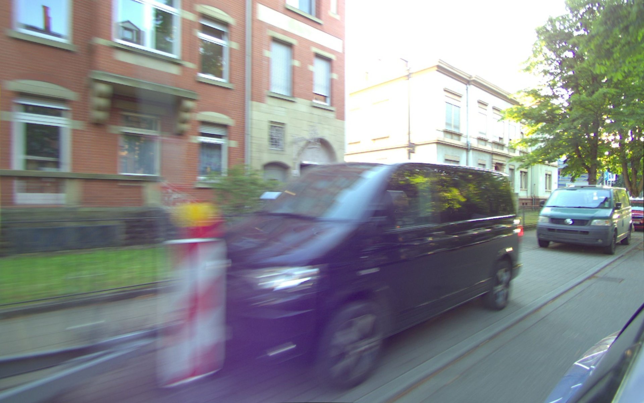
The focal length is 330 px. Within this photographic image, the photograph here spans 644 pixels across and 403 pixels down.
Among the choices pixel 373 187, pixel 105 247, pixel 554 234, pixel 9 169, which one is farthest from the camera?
pixel 9 169

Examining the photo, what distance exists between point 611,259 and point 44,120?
15.3m

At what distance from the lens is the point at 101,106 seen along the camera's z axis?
30.3 ft

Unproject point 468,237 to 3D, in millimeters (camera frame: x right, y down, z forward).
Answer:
(1748, 443, 3869)

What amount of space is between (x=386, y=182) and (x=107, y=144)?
9.68m

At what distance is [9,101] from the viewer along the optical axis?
8411mm

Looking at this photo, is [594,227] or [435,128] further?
[435,128]

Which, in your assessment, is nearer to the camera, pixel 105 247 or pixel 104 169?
pixel 105 247

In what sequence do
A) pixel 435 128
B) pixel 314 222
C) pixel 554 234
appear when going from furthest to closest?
pixel 435 128, pixel 554 234, pixel 314 222

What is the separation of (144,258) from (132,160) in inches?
206

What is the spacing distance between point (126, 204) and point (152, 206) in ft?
5.09

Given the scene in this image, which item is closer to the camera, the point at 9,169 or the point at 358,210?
the point at 358,210

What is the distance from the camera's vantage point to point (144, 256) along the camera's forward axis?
6.97 m

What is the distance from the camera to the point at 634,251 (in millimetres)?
9902

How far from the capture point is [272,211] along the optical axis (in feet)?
11.1

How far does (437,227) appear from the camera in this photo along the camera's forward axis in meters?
3.44

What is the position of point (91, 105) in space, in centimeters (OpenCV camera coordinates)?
(-643, -251, 944)

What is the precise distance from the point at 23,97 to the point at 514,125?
32.0 metres

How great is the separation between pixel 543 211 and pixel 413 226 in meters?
9.51

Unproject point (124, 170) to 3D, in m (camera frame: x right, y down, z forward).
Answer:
(-6.16, -0.85, 10.62)

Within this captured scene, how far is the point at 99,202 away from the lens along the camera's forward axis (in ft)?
27.6

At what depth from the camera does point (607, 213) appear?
9307 millimetres

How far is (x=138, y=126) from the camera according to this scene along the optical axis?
10811mm
